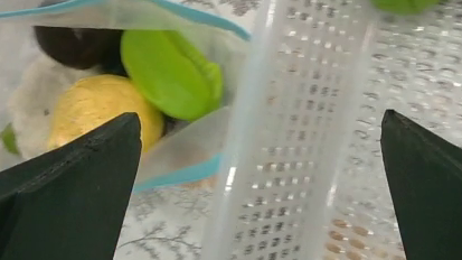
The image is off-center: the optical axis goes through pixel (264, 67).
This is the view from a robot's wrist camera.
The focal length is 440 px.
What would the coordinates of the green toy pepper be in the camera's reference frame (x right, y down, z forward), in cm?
[-6.8, 0.3, 31.4]
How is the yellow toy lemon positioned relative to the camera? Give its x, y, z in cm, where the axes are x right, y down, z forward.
[-10.9, 2.9, 28.0]
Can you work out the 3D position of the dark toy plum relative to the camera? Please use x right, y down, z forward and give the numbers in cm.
[-13.9, -1.9, 31.9]
